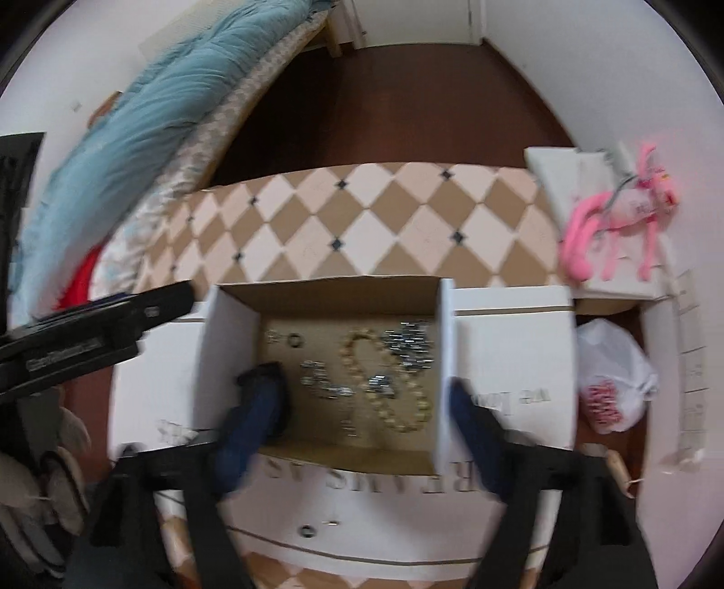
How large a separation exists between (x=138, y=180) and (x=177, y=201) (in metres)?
0.12

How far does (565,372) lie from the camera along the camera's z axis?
19.1 cm

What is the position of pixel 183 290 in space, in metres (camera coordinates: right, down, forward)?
(-0.093, -0.009, 0.125)

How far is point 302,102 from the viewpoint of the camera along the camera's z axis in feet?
3.86

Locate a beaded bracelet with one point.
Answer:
(398, 390)

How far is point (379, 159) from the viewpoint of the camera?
0.91m

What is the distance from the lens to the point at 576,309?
50.8 cm

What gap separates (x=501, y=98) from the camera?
3.079 ft

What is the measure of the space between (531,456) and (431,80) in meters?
1.62

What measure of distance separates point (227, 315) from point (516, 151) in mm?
1109

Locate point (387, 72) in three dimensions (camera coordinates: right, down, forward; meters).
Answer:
(0.159, -1.342, 1.162)

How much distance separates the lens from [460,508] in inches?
6.87

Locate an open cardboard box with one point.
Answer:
(235, 345)

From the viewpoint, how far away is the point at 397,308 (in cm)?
22.3

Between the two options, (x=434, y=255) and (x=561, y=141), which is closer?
(x=434, y=255)

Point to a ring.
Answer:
(295, 339)

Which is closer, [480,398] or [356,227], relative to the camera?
[480,398]

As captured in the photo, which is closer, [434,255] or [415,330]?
[415,330]

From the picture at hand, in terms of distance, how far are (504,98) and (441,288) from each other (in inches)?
56.04

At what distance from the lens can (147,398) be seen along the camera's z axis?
0.886 ft
